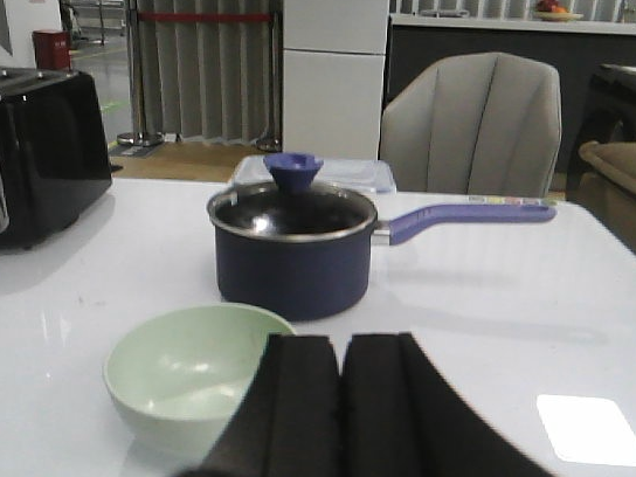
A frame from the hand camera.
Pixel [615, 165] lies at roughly 161.2 centimetres from the camera.
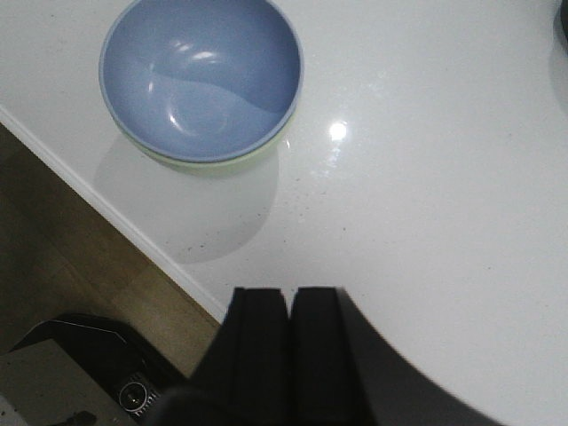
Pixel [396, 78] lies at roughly 39.1 centimetres from the camera.
